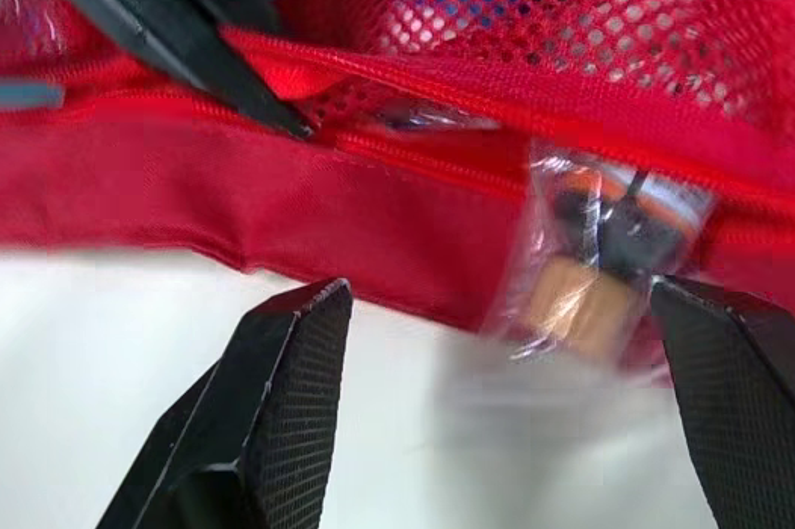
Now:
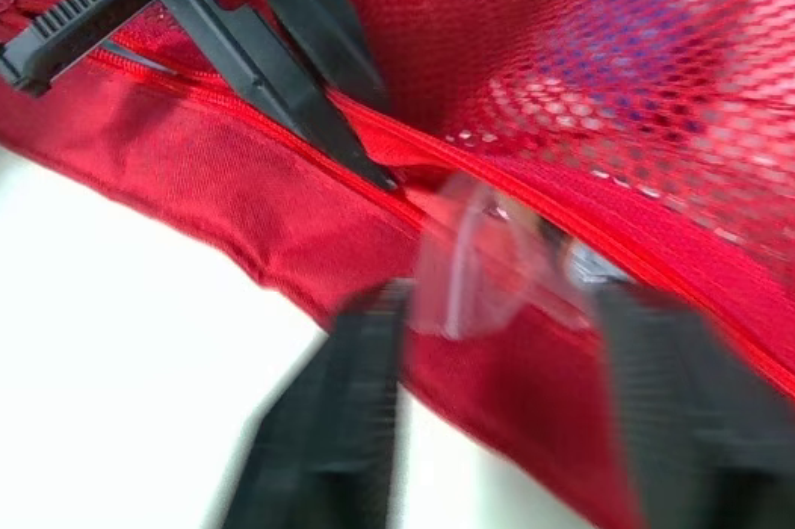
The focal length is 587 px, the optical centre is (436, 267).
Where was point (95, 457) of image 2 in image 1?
[127, 298]
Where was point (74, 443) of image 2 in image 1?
[103, 288]
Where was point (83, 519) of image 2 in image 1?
[126, 353]
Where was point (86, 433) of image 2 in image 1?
[113, 277]
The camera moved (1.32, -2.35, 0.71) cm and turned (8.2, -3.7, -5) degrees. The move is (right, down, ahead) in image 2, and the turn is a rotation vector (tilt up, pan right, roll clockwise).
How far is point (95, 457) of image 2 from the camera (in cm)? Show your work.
Match in image 1: (127, 298)
Lens distortion: small
With the camera's turn undone = (127, 298) rotated by (-8.2, 3.7, 5) degrees = (165, 356)
Parallax in y = 356 − 457 = -101 px
Pixels from centre = 356 − 267 = 89 px
Depth = (focal length × move down − pixels from centre × move ahead) ÷ parallax = (587 × (-2.35) − 89 × 0.71) ÷ (-101) = (-1379.45 − 63.19) ÷ (-101) = -1442.64 ÷ (-101) = 14.3 cm
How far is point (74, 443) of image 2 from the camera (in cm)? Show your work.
Match in image 1: (103, 288)
Lens distortion: small
With the camera's turn undone = (103, 288) rotated by (-8.2, 3.7, 5) degrees = (144, 344)
Parallax in y = 344 − 443 = -99 px
Pixels from centre = 344 − 267 = 77 px
Depth = (focal length × move down − pixels from centre × move ahead) ÷ parallax = (587 × (-2.35) − 77 × 0.71) ÷ (-99) = (-1379.45 − 54.67) ÷ (-99) = -1434.12 ÷ (-99) = 14.5 cm
